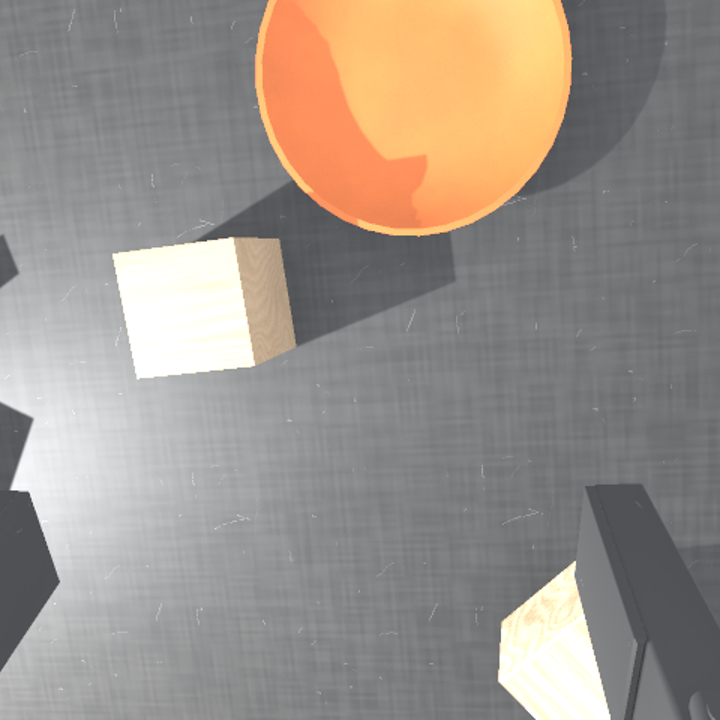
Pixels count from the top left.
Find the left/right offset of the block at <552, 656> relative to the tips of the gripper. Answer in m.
right: 0.073 metres

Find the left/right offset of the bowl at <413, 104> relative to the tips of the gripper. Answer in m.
right: 0.013 metres

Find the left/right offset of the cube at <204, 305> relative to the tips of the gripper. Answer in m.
left: 0.075 metres

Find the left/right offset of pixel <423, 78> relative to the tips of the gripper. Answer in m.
right: 0.018 metres

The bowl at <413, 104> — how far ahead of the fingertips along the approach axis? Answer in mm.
about 235 millimetres

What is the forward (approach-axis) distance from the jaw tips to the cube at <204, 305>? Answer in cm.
about 17.2 centimetres

